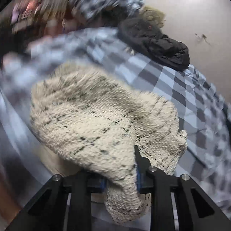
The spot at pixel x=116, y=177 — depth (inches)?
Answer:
That's 2.7 in.
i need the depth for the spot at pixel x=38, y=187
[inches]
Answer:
It's roughly 6.8 in from the lens.
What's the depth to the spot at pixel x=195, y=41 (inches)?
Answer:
Estimated at 46.1 in.
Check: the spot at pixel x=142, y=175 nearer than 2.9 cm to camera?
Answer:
no
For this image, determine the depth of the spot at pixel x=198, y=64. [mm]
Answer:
Around 1405 mm.
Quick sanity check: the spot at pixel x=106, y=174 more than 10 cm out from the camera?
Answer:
no
